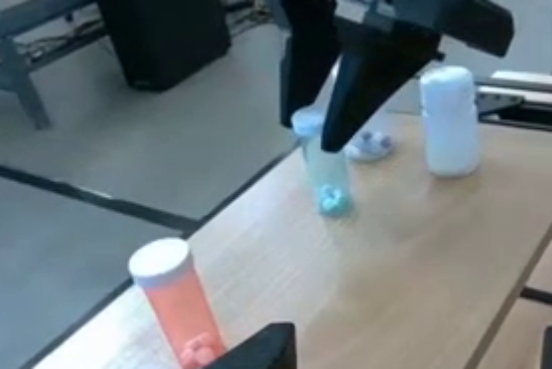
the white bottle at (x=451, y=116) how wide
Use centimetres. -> 3.3 centimeters.
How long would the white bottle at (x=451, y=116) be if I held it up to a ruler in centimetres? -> 6.7 centimeters.
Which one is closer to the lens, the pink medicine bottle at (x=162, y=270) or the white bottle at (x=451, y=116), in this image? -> The pink medicine bottle.
